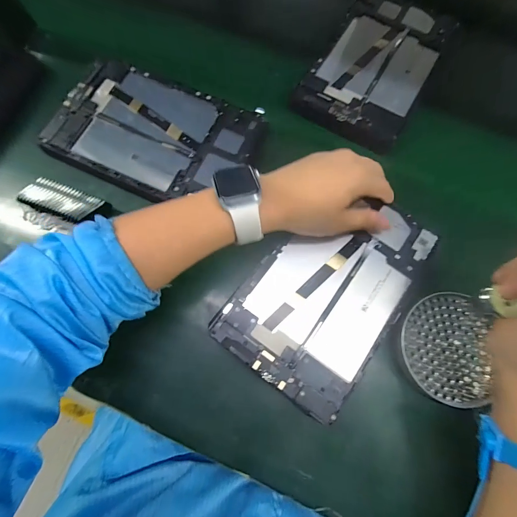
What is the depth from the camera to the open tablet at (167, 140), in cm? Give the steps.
Edges: (67, 94), (254, 164)
Real size across the view ~ 24.6 cm
Size in the image = sqrt((254 - 67)**2 + (164 - 94)**2) = 200 px
Focal length ~ 300 px
Distance from the camera = focal length * real size / size in the image = 300 * 24.6 / 200 = 36.9 cm
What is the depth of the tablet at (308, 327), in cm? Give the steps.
Edges: (391, 208), (267, 383)
Real size across the view ~ 23.3 cm
Size in the image = sqrt((391 - 267)**2 + (383 - 208)**2) = 214 px
Distance from the camera = focal length * real size / size in the image = 300 * 23.3 / 214 = 32.7 cm
